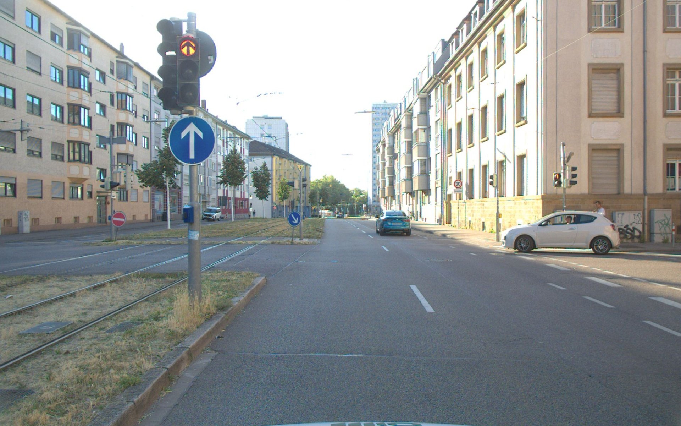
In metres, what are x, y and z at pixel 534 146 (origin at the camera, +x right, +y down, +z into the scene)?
(8.62, -2.75, 26.15)

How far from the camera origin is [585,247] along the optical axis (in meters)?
20.0

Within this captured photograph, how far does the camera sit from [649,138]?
25.2 metres

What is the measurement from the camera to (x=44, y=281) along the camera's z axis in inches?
464

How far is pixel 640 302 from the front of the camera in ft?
31.5

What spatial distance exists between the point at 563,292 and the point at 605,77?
17912 mm

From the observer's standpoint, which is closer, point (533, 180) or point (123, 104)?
point (533, 180)

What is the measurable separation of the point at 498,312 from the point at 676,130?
21.2 metres

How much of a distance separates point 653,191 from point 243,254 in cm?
1831

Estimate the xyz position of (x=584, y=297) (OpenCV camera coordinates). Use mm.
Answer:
(4209, 1482, 10114)

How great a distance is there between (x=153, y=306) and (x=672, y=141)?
24.4 m

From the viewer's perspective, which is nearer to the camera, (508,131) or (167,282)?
(167,282)

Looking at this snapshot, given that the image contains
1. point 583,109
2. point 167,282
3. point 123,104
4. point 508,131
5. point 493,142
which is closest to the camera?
point 167,282

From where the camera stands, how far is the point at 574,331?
738 centimetres

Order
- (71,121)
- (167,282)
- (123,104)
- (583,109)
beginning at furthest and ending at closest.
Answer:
(123,104)
(71,121)
(583,109)
(167,282)

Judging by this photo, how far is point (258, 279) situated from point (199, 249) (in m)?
9.90

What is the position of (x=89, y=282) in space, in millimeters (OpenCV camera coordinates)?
(-5281, 1430, 11811)

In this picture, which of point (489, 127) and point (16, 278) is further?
point (489, 127)

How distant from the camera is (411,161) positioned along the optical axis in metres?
63.3

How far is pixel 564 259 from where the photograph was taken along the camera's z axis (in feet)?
56.1

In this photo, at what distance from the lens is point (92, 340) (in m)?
6.30

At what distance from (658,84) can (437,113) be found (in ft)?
78.5

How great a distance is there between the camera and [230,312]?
7.66 m
